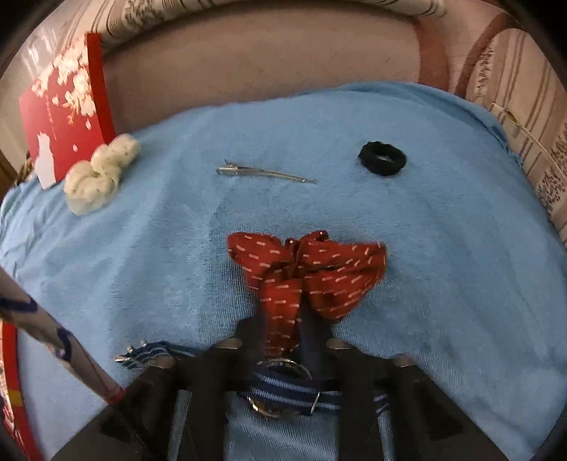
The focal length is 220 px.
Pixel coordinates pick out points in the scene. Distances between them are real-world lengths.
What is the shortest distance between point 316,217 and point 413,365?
0.378ft

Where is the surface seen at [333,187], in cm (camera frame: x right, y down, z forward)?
(4.3, -4.5, 16.5)

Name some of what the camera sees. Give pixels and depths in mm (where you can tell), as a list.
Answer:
- blue striped watch (284, 390): 96 mm
- metal hair clip (262, 172): 179 mm
- black hair tie (383, 157)
- cream scrunchie (99, 173): 182 mm

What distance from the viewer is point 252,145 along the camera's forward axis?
20.3 cm

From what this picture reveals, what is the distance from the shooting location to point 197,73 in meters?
0.25

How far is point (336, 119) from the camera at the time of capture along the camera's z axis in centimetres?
22.0

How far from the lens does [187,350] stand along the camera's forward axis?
0.11 m

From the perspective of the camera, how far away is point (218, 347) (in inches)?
2.98

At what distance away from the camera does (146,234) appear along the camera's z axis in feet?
0.52

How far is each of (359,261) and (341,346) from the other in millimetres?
49

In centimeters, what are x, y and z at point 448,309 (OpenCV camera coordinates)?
(11.4, 4.4, 10.9)

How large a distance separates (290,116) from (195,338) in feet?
0.82

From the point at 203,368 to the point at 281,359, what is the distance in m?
0.05

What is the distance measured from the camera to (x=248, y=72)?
0.846 ft

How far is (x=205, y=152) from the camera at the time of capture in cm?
20.6

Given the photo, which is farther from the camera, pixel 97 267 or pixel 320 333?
pixel 97 267

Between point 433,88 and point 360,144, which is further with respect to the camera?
point 433,88
